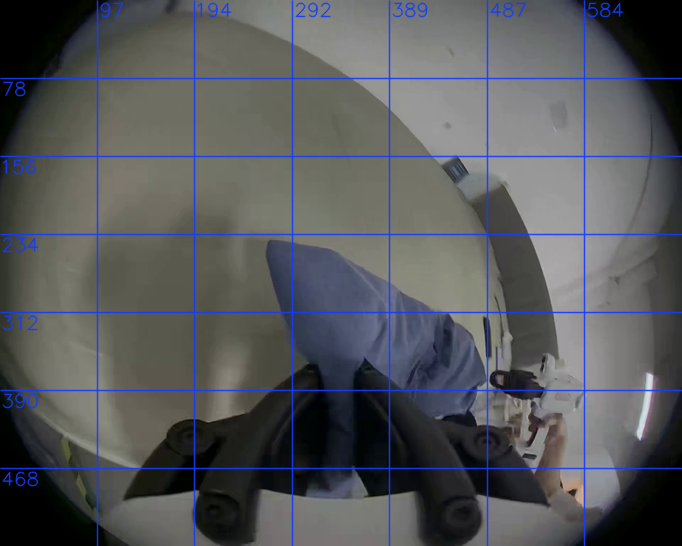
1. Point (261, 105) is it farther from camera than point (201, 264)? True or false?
True.
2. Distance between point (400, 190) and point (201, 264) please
About 397 mm.
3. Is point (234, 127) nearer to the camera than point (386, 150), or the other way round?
The nearer one is point (234, 127).
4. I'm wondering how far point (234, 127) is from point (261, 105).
I get 87 mm.
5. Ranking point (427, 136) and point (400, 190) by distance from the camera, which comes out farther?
Point (427, 136) is the farther one.
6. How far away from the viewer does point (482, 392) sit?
441 mm from the camera.
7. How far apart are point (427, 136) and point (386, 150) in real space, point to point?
Roughly 748 mm.
